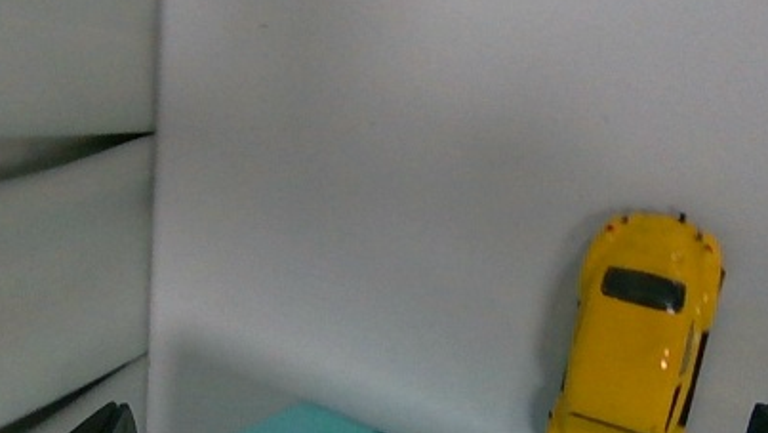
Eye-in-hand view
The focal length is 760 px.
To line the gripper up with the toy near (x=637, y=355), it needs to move 0.080 metres to the right.
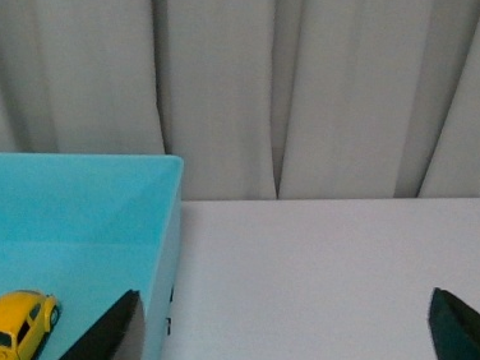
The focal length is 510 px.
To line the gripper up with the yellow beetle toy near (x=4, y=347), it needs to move 0.168 metres to the left.
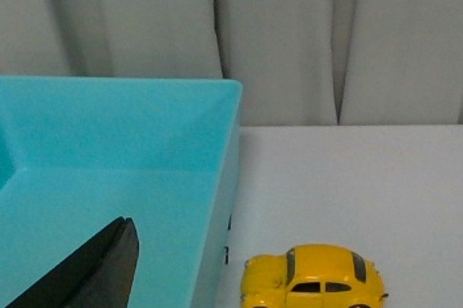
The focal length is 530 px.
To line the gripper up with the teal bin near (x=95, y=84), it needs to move 0.179 metres to the left.
